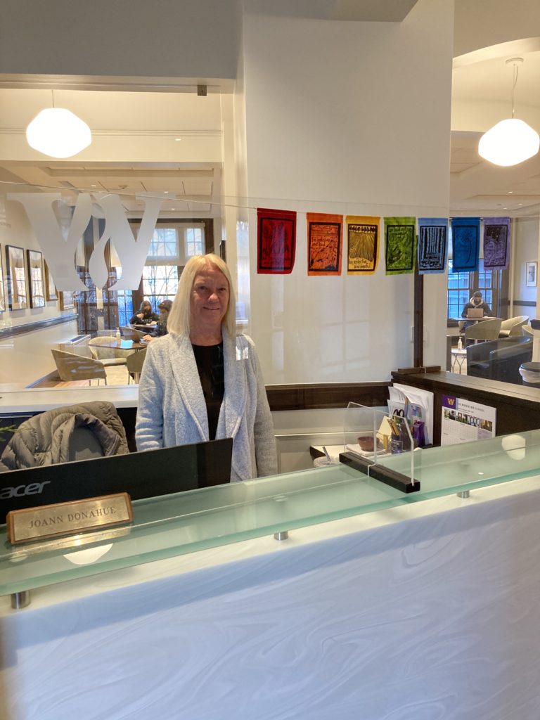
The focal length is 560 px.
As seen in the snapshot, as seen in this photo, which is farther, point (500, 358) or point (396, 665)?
point (500, 358)

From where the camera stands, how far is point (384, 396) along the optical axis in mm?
2885

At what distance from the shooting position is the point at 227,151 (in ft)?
15.0

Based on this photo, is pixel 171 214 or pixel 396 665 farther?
pixel 171 214

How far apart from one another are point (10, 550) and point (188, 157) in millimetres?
5360

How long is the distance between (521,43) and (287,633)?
3.63 m

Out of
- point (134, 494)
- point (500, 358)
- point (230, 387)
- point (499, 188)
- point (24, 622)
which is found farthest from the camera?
point (499, 188)

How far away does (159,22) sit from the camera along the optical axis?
117 inches

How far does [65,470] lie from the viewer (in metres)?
0.95

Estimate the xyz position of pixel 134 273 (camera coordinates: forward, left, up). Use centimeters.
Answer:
(222, 53, 34)

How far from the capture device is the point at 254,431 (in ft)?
6.60

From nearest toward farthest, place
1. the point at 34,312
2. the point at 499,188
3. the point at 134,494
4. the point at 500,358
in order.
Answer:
1. the point at 134,494
2. the point at 34,312
3. the point at 500,358
4. the point at 499,188

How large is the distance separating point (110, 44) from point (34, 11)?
0.41 meters

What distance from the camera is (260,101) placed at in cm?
264

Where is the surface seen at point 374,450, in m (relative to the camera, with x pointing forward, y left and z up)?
(1.28, -0.24, -0.21)

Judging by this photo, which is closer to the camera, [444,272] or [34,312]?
[34,312]

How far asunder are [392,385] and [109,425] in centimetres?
147

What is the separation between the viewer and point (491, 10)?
3.16 m

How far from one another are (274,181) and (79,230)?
98 centimetres

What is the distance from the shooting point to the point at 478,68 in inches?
186

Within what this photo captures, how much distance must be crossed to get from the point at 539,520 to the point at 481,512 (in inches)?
7.5

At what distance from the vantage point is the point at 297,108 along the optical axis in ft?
8.80

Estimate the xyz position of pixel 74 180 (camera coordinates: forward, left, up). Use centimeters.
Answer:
(666, 230, 212)
